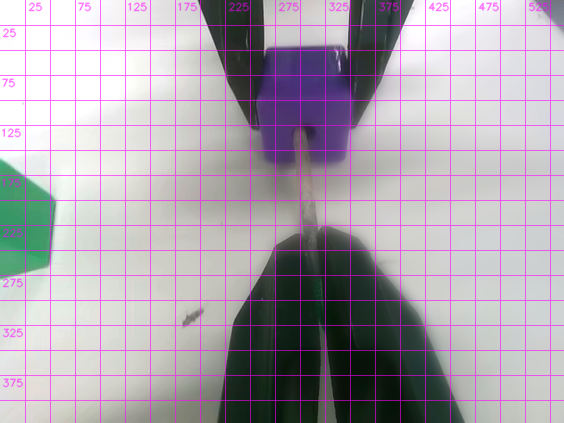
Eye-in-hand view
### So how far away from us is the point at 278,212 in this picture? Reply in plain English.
11.9cm.

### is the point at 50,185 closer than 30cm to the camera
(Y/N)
Y

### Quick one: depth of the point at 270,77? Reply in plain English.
Depth: 11.0cm.

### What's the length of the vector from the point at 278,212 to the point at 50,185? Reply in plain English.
~9.5cm

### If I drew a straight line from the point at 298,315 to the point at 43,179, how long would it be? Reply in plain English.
I get 13.1cm.

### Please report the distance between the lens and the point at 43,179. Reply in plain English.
The point at 43,179 sits about 14.1cm away.

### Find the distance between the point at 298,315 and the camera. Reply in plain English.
Maybe 6.3cm.

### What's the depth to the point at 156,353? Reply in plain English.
10.2cm or so.

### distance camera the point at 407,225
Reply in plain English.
About 11.3cm.

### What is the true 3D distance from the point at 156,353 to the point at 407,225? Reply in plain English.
It comes to 8.7cm.

